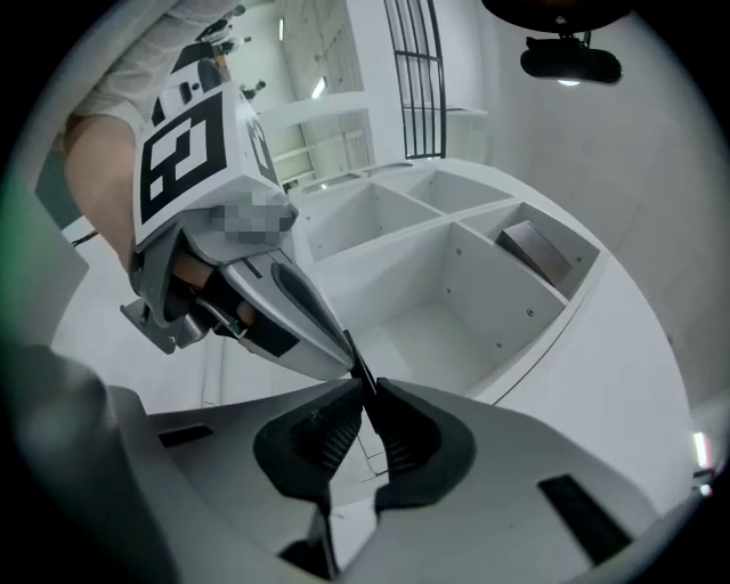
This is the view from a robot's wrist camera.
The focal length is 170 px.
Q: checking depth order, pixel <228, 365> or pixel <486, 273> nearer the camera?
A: pixel <486, 273>
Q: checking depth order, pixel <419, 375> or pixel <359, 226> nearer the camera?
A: pixel <419, 375>
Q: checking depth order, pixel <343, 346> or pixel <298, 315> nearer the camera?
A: pixel <298, 315>
